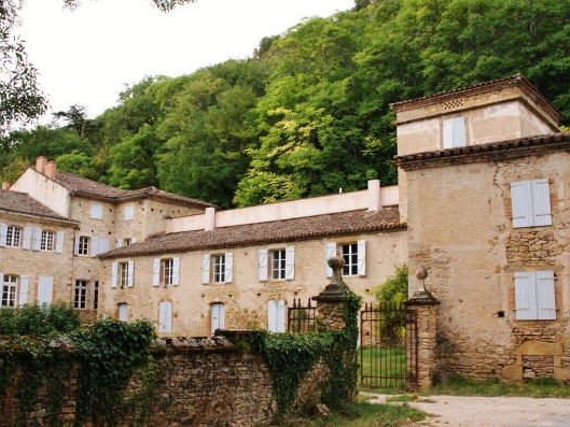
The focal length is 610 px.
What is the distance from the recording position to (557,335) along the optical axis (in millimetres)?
14282

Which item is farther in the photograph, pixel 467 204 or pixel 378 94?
pixel 378 94

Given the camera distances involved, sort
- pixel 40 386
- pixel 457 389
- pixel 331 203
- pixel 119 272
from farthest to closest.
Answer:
pixel 119 272
pixel 331 203
pixel 457 389
pixel 40 386

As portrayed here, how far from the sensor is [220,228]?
3123cm

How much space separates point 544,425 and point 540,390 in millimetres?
4303

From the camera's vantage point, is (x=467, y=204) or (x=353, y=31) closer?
(x=467, y=204)

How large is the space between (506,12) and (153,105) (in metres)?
32.2

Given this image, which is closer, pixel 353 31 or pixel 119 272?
pixel 119 272

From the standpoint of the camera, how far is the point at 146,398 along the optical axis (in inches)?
291

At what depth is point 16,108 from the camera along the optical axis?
7.37 meters

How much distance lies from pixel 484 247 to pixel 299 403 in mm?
7433

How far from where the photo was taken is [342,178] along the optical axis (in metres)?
35.2

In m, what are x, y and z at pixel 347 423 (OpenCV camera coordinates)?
(0.98, 3.31, 9.68)

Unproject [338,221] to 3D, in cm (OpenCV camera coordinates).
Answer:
(220, 31, 2515)

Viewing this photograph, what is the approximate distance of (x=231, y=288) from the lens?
88.7ft

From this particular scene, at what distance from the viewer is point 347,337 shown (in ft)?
37.6

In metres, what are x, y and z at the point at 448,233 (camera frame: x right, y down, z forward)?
(4.21, 0.53, 15.80)

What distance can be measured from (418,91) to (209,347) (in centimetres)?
2901

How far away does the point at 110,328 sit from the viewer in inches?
276

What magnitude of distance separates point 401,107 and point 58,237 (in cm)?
2023

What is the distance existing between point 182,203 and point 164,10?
2884 centimetres

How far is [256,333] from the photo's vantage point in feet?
30.3

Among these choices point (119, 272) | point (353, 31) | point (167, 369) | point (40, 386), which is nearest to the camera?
point (40, 386)
